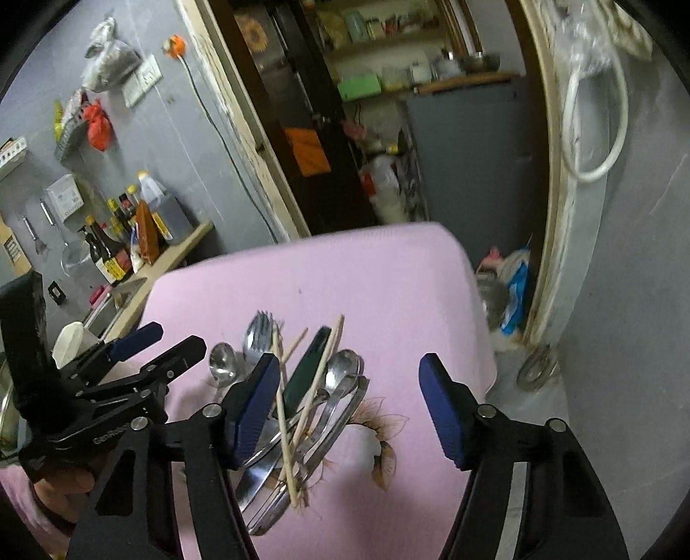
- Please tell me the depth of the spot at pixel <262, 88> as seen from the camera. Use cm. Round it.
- It's about 52 cm away.
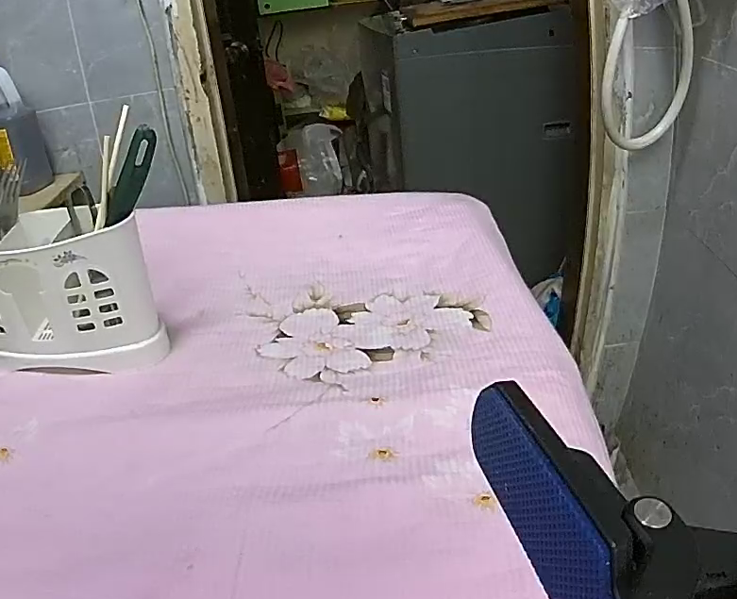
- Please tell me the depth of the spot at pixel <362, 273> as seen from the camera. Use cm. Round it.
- It's about 57 cm away.
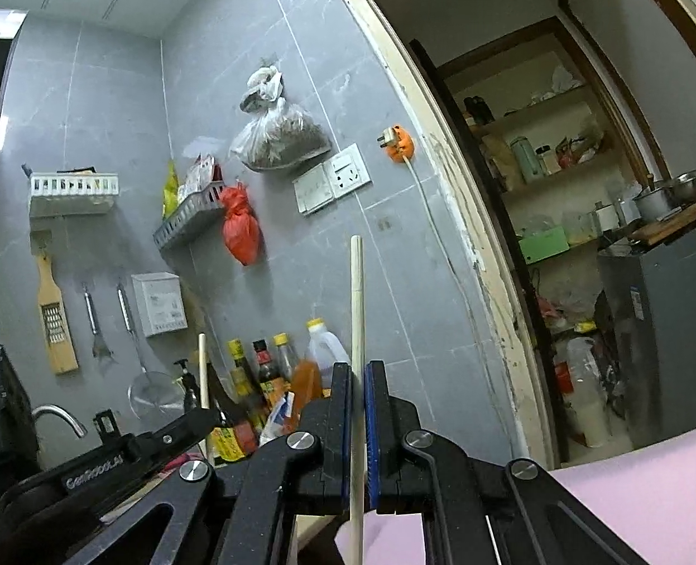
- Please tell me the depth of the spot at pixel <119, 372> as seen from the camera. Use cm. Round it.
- It's about 69 cm away.
